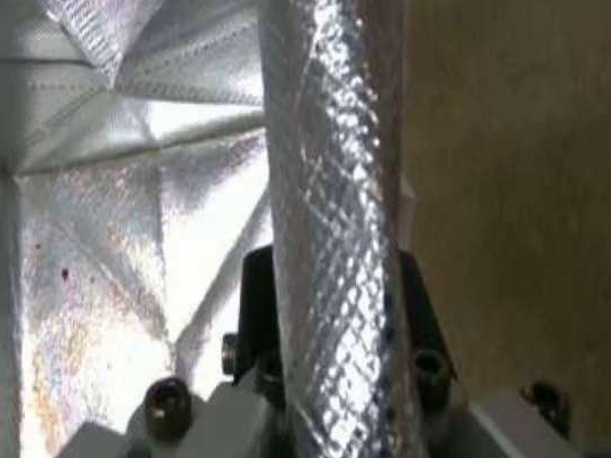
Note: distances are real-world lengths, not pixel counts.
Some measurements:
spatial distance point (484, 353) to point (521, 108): 11.4 inches
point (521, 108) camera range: 29.5 inches
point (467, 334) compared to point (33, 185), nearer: point (33, 185)
